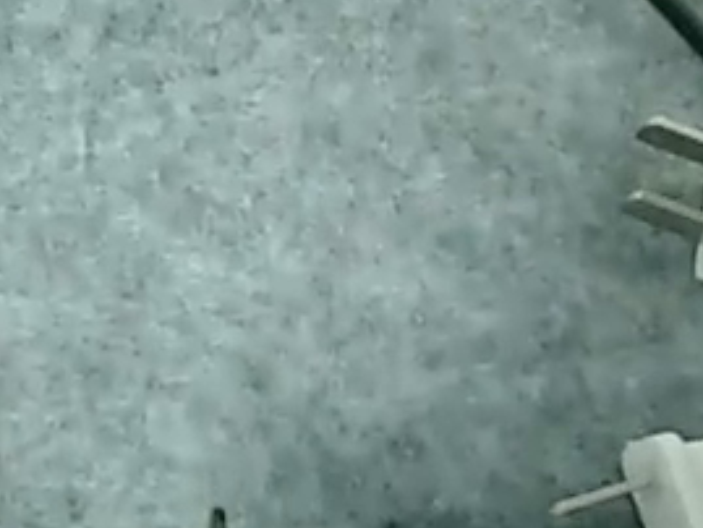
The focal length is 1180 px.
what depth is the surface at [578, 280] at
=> Around 17.7 cm.
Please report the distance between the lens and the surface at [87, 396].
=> Around 16.9 cm.
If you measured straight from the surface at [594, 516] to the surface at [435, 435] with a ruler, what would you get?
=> Around 2.5 cm.
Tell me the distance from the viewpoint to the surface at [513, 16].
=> Around 19.3 cm.
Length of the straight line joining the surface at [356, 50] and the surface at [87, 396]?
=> Around 6.9 cm.
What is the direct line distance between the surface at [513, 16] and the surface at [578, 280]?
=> Around 4.5 cm.
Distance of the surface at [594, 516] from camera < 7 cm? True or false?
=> False.
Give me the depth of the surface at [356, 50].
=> Around 19.0 cm.
